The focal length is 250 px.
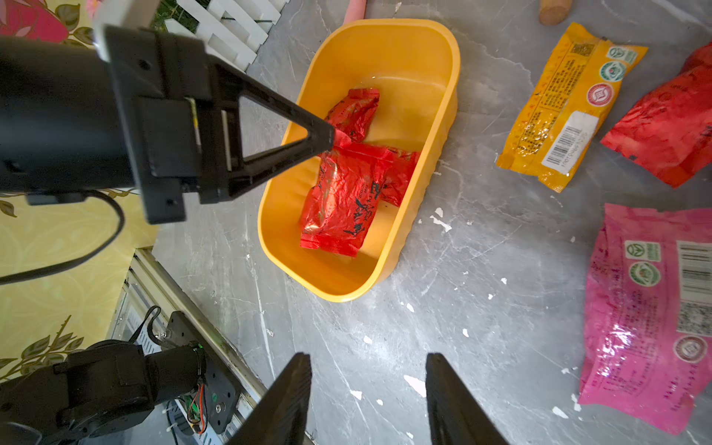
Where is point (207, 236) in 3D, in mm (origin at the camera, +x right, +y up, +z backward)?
(-270, -20, -431)

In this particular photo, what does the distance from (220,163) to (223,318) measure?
0.340m

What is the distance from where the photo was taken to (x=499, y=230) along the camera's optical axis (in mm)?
227

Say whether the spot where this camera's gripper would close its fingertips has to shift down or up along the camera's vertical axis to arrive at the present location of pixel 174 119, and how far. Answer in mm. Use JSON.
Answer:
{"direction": "up", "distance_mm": 88}

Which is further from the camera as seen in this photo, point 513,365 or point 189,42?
point 513,365

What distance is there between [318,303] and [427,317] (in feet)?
0.435

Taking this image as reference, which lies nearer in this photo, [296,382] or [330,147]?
[296,382]

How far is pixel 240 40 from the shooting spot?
0.401 meters

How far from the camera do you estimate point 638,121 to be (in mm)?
176

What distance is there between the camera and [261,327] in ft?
1.135

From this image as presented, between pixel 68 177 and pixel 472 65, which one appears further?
pixel 472 65

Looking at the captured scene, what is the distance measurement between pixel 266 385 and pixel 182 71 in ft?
1.141

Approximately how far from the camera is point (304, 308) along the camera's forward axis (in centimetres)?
31.6

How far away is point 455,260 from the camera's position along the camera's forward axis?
0.789 feet

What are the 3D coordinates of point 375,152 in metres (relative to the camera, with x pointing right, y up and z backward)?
(0.009, 0.052, -0.194)

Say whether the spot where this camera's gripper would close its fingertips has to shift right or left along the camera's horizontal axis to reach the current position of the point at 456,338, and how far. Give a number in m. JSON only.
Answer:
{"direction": "right", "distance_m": 0.086}

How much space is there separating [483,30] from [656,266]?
0.791 ft

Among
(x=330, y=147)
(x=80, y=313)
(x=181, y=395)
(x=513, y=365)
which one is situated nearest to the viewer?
(x=330, y=147)

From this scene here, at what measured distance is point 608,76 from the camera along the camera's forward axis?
0.573ft

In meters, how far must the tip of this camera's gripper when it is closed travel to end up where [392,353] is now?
0.180

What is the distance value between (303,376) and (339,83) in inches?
12.01

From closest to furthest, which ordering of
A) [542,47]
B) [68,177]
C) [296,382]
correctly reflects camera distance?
[296,382], [68,177], [542,47]

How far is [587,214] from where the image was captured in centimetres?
19.9

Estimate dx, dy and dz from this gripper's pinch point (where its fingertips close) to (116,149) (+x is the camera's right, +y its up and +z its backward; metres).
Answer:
(-0.105, 0.080, -0.010)

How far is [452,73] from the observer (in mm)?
197

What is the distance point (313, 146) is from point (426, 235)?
14.4 centimetres

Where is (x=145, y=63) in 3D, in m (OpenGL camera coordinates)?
(-0.077, 0.053, -0.088)
